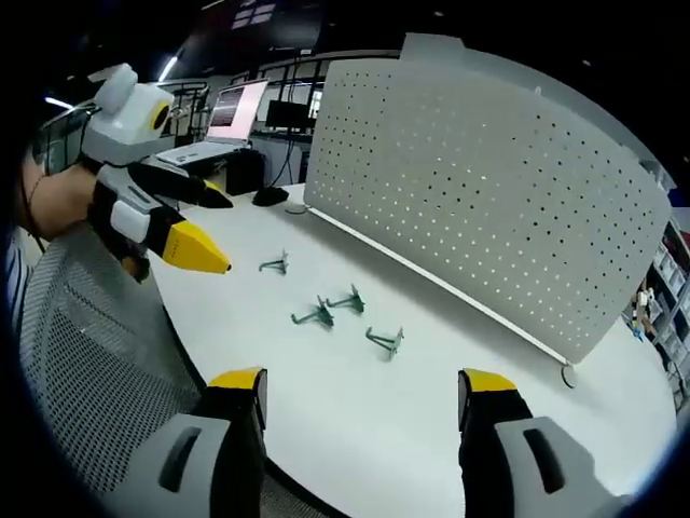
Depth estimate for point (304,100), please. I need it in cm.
Approximately 372.6 cm.
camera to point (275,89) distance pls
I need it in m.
Approximately 3.529 m.
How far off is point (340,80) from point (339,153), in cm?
Approximately 17.0 cm.
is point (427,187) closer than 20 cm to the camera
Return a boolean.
False
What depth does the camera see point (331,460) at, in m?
Approximately 0.139 m.
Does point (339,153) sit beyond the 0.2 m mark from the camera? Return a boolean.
True
